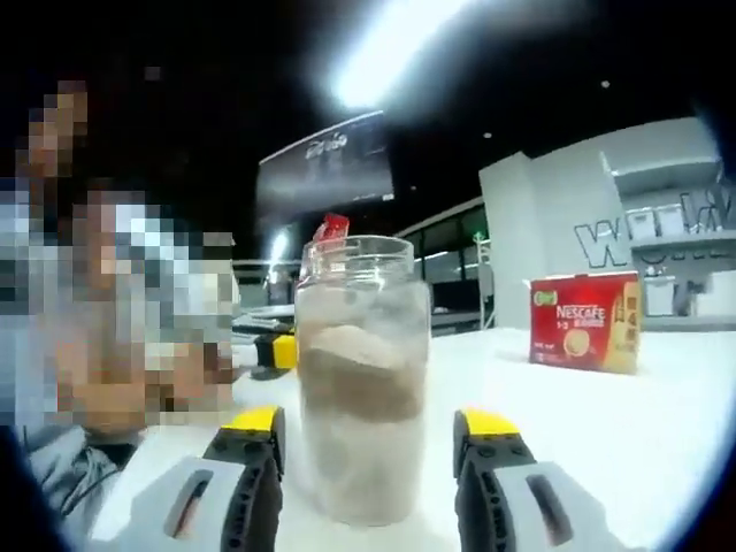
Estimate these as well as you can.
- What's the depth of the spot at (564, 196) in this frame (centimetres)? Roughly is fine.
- 177 cm
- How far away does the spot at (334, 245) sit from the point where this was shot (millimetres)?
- 85 mm
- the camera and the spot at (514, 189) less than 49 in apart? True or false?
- False
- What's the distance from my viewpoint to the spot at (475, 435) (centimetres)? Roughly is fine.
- 8 cm
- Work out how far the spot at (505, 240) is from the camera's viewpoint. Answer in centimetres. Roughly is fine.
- 241 cm
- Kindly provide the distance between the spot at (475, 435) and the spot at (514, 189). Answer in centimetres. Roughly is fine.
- 297 cm
